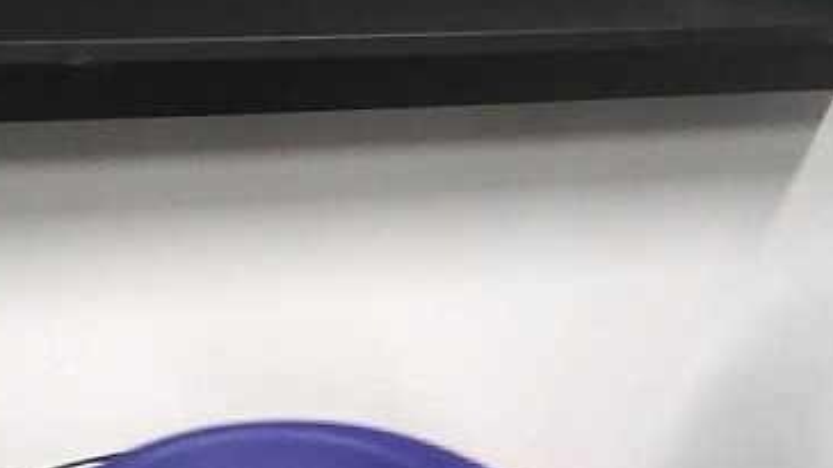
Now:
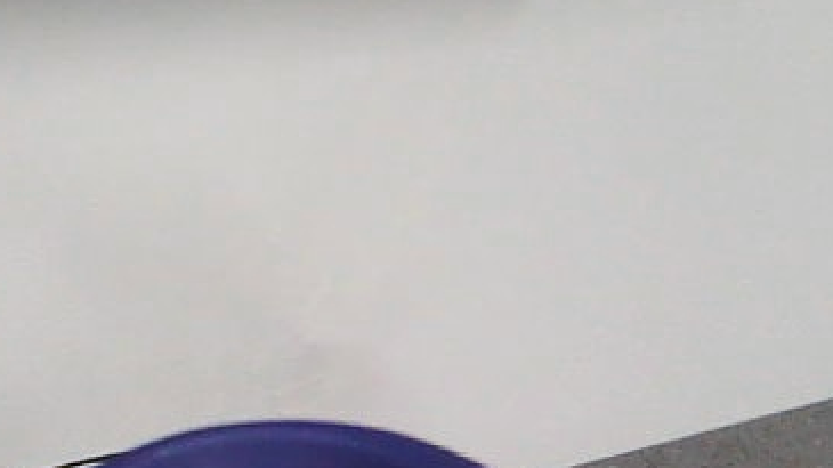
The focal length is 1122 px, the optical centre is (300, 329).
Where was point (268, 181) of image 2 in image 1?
[529, 383]
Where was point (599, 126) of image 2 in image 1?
out of view
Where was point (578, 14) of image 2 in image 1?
[823, 240]
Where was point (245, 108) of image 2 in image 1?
[513, 320]
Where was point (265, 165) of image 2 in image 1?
[528, 369]
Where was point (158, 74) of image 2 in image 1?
[441, 290]
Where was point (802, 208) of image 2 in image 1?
out of view
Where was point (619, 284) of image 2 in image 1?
out of view
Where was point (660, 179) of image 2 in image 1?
out of view
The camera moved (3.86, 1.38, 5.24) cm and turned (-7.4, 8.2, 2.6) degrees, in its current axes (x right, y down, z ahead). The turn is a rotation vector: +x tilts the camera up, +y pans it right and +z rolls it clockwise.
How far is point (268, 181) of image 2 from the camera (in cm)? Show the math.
Same point in image 1: (529, 383)
Lens distortion: small
With the camera's turn undone = (529, 383) rotated by (7.4, -8.2, -2.6) degrees = (365, 231)
Shift in x = 365 − 268 = 97 px
Pixels from centre = 365 − 300 = 65 px
Depth = (focal length × move right − pixels from centre × move ahead) / shift = (1122 × 3.86 − 65 × 5.24) / 97 = (4330.92 − 340.6) / 97 = 3990.32 / 97 = 41.1 cm
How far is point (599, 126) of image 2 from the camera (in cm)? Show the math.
Same point in image 1: out of view, so can't triangulate
Depth ≈ 46.6 cm
